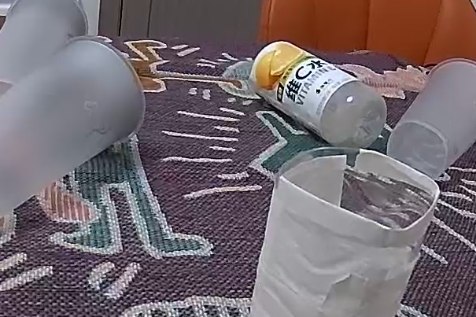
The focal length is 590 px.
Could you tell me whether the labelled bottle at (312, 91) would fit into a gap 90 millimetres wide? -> Yes.
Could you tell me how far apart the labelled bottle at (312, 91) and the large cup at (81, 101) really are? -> Approximately 210 millimetres.
